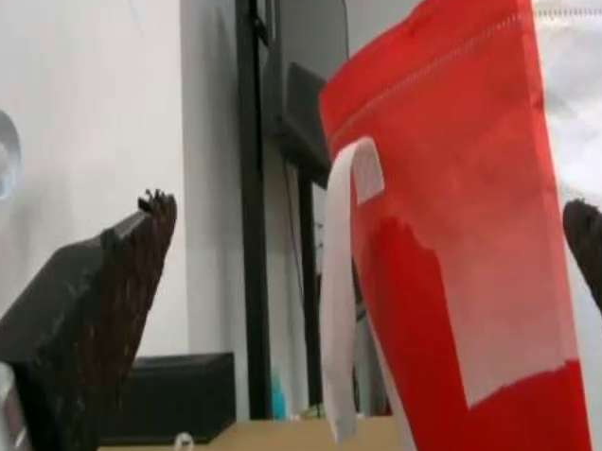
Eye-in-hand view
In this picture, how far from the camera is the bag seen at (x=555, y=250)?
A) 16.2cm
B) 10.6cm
A) 16.2cm
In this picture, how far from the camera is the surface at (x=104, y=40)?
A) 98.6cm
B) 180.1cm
A) 98.6cm
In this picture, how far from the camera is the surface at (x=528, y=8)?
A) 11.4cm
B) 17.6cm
B) 17.6cm
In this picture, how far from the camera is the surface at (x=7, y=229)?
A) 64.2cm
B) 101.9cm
B) 101.9cm
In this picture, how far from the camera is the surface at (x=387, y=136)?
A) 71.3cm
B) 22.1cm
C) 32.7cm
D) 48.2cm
B) 22.1cm
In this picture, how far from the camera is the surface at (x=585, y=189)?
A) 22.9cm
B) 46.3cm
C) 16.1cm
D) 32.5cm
C) 16.1cm
